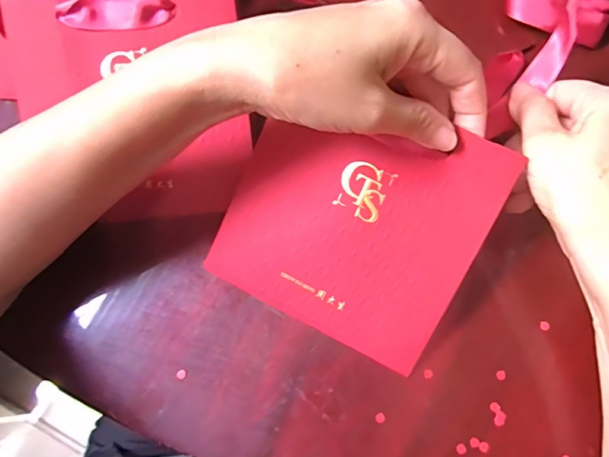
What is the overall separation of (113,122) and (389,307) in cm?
16.6

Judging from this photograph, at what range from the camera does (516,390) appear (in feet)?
0.82

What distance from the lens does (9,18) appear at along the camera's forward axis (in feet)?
0.94

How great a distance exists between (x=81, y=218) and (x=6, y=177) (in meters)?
0.04

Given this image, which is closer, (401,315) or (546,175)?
(546,175)

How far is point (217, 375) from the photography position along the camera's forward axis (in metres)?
0.27

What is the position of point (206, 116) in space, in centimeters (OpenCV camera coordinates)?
(-4.4, -5.1, 20.6)

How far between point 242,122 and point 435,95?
12.2 cm

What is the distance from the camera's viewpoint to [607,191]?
189 mm

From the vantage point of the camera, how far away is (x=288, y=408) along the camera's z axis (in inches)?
10.32

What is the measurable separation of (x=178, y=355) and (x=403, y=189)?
6.64 inches

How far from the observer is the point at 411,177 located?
23.5 cm

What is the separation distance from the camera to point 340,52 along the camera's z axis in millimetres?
174

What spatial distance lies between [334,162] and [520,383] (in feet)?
0.55

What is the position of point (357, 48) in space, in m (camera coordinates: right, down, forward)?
(0.021, -0.071, 0.174)

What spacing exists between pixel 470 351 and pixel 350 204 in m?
0.11

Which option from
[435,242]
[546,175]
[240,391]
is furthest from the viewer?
[240,391]

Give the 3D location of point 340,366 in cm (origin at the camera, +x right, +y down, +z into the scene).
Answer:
(2.2, 8.2, 26.4)

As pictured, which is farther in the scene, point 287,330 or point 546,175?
point 287,330

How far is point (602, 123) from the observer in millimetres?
197

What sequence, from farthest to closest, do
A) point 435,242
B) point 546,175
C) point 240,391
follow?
point 240,391, point 435,242, point 546,175

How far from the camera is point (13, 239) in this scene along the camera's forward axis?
23.5 centimetres
